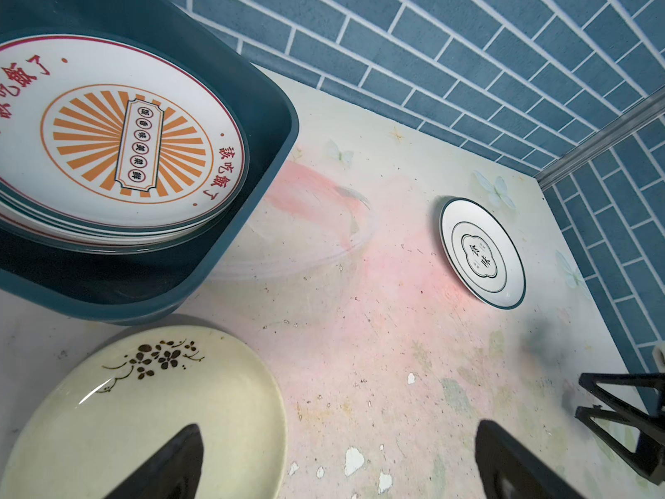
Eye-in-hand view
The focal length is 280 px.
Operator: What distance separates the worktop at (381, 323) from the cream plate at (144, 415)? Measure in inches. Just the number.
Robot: 8.7
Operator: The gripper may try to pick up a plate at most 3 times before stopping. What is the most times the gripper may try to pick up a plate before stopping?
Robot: It may try at most 3 times.
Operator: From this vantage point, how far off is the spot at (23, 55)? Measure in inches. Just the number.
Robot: 8.8
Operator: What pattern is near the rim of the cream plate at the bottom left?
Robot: Dark brown flowers and leaves
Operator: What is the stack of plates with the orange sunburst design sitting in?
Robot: A dark teal basin
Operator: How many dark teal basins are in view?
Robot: There is one dark teal basin.
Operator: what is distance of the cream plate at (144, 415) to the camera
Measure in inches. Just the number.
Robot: 7.3
